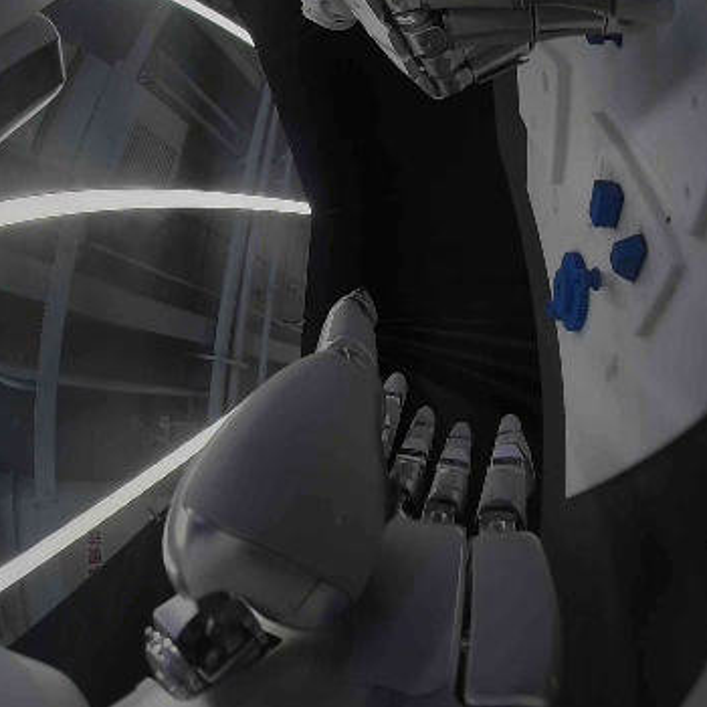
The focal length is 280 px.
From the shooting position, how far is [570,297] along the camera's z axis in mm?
193

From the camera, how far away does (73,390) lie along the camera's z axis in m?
1.387

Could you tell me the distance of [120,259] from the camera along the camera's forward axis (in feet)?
5.278

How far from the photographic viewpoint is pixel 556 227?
24.1 cm

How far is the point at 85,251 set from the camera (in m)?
1.344

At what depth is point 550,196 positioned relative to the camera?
248 mm

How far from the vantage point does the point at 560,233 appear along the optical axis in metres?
0.232
